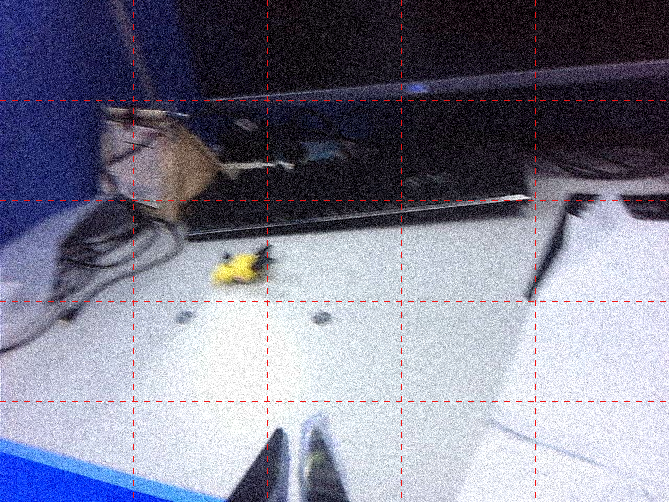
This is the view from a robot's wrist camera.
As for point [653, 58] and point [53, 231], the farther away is point [53, 231].
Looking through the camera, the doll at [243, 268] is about 51.7 cm away.
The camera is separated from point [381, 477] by 31.7 cm.
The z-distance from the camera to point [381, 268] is 51.2 cm.
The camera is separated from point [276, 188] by 63.9 cm.
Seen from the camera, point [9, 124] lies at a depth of 63.6 cm.
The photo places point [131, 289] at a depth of 56.9 cm.
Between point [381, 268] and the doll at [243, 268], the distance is 15.0 cm.
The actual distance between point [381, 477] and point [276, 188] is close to 41.3 cm.
